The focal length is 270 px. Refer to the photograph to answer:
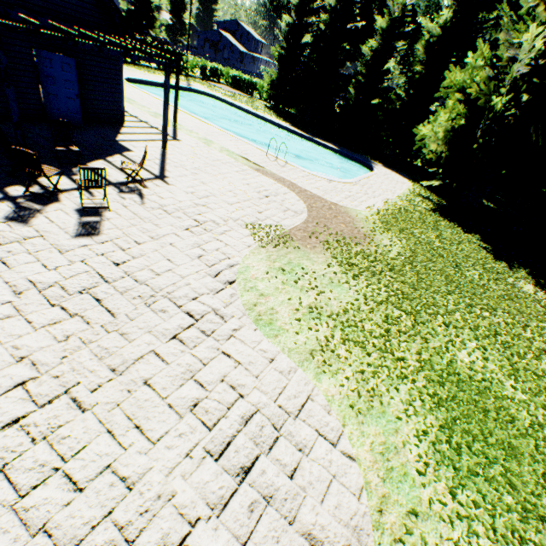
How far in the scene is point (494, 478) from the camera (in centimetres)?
421

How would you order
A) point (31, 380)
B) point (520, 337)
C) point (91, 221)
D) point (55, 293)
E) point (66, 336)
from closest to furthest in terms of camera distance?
point (31, 380)
point (66, 336)
point (55, 293)
point (91, 221)
point (520, 337)

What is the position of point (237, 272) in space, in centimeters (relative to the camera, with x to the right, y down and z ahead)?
(-84, -1, 648)

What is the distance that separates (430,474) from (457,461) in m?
0.60

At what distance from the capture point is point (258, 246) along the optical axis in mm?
7660

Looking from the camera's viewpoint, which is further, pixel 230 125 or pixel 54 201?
pixel 230 125

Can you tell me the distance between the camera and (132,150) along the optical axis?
34.3 ft

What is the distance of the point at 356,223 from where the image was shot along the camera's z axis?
36.6 feet

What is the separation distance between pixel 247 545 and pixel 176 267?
4.72 meters

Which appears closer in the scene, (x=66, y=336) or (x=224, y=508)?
(x=224, y=508)

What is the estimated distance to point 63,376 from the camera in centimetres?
369

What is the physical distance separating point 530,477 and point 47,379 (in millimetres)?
7462

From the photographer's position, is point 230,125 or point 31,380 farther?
point 230,125

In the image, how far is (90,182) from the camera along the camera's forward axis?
6770 mm

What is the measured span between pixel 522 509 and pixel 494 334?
4.62m

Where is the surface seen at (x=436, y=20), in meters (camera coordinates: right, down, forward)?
(13.18, -20.34, 22.03)

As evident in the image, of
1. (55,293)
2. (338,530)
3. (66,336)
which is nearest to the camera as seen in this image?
(338,530)

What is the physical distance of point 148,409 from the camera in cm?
367

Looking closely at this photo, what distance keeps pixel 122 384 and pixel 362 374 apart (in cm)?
403

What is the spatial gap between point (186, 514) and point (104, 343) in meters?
2.57

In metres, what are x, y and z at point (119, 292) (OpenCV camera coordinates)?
(-2.85, 0.36, 5.05)

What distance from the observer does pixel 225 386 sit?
422 cm

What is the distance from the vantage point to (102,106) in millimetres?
11594
